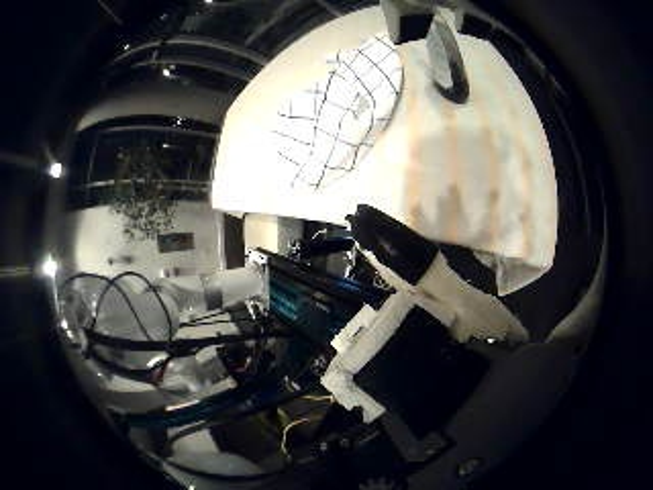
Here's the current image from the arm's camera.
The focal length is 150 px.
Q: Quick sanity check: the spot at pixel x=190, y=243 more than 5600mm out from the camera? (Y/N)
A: N.
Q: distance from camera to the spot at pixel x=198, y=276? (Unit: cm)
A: Around 32.0cm.
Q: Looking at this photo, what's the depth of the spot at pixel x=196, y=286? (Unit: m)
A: I'd say 0.289m.
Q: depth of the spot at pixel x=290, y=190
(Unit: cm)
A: I'd estimate 43.2cm.
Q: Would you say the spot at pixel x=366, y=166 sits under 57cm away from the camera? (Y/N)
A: Y.
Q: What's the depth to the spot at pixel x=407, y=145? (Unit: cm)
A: Estimated at 23.1cm.
